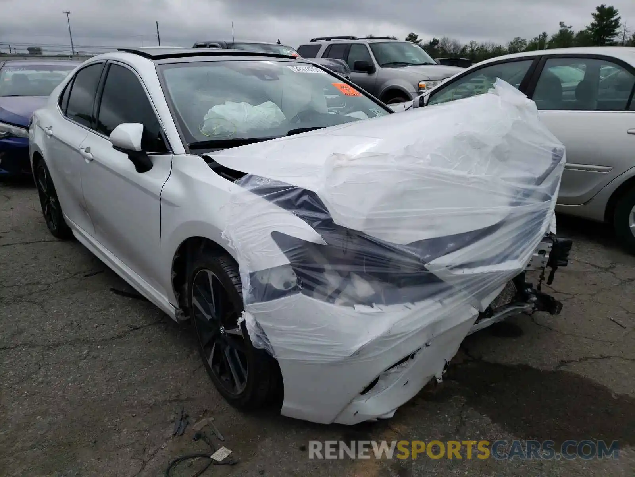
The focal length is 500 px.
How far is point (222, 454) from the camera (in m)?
2.135
